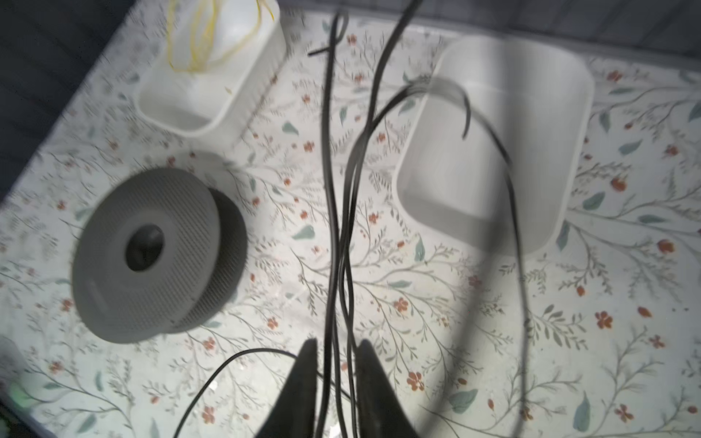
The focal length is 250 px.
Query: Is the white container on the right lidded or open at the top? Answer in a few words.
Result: Open at the top
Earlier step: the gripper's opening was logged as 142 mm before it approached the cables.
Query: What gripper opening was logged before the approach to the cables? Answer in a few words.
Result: 142 mm
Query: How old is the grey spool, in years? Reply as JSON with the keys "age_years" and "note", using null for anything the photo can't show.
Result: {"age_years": null, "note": "The spool's age can't be told from the photo."}
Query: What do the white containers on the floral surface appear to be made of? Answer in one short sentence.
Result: They appear to be made of plastic.
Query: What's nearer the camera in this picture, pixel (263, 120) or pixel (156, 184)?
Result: Pixel (156, 184).
